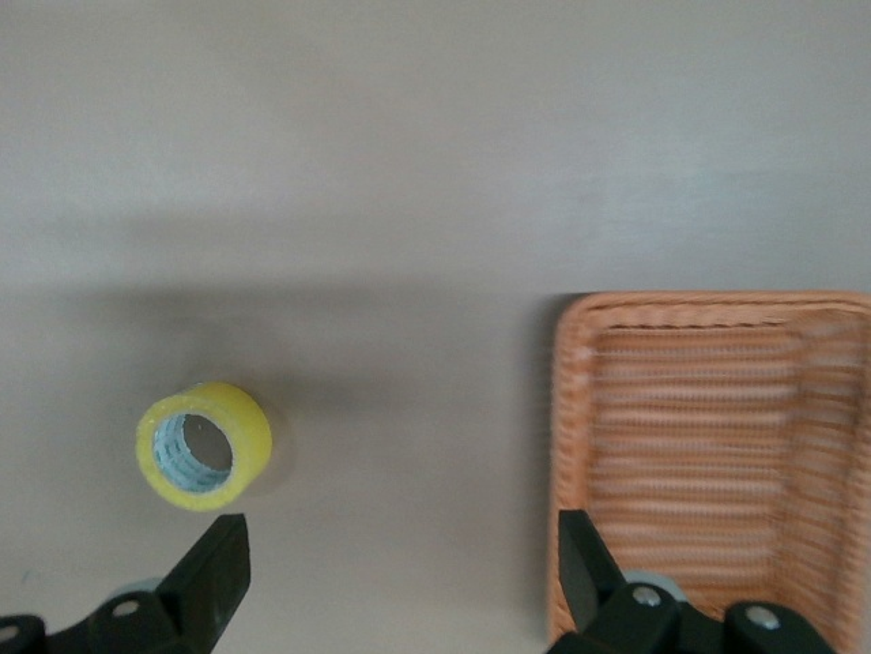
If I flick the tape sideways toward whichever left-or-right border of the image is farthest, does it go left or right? Right.
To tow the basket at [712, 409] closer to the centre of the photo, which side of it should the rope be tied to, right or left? Left.
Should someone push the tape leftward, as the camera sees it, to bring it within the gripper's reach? No.
